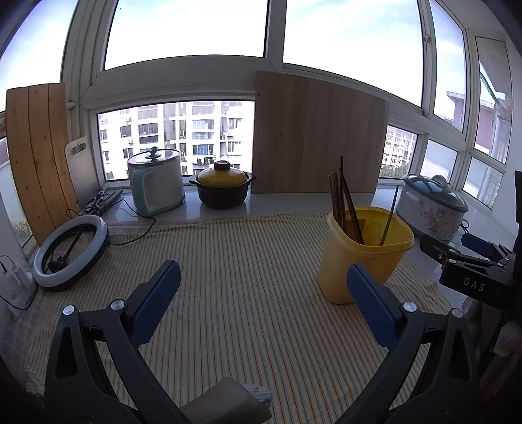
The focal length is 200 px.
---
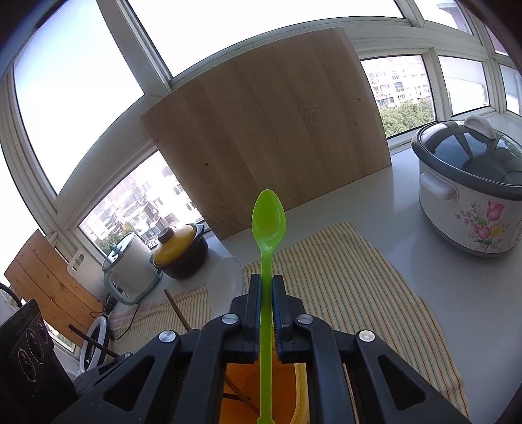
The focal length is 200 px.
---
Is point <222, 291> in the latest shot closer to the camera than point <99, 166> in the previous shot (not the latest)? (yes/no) Yes.
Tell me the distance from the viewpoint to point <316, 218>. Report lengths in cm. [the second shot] About 45.8 centimeters.
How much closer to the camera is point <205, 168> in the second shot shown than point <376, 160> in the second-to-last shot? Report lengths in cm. 26.7 centimeters.
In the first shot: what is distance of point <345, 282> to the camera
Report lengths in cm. About 27.3 centimeters.
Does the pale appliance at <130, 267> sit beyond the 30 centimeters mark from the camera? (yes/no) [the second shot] Yes.
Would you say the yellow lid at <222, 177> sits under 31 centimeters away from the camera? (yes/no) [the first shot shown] No.
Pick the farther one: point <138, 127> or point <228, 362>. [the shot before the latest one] Point <138, 127>.
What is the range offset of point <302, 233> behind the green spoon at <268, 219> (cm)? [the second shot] About 30.7 centimeters.
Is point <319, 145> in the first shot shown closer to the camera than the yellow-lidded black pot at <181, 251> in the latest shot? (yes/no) No.
